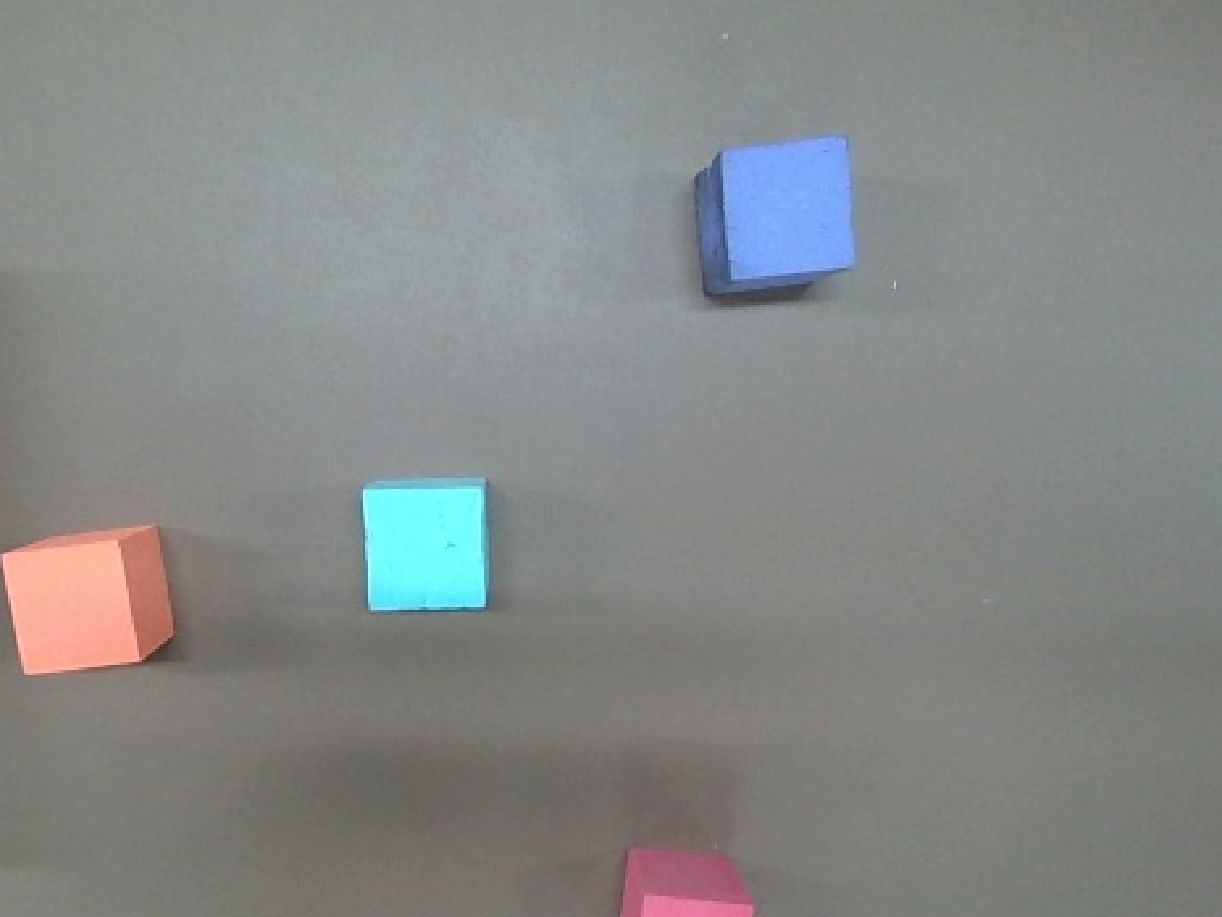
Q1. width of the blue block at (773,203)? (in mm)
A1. Roughly 71 millimetres.

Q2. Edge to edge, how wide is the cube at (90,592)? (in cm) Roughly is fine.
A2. Roughly 8 centimetres.

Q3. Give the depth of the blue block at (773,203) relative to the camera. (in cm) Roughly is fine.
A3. Roughly 47 centimetres.

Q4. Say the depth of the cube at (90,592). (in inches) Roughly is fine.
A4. Roughly 20 inches.

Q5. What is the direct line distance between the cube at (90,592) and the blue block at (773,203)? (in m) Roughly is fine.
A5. Roughly 0.37 metres.

